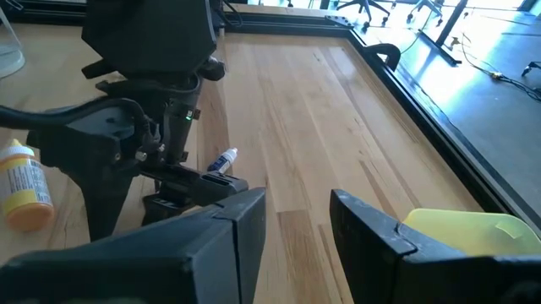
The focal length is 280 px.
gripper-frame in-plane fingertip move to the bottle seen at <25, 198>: Left by 24.5cm and down by 7.4cm.
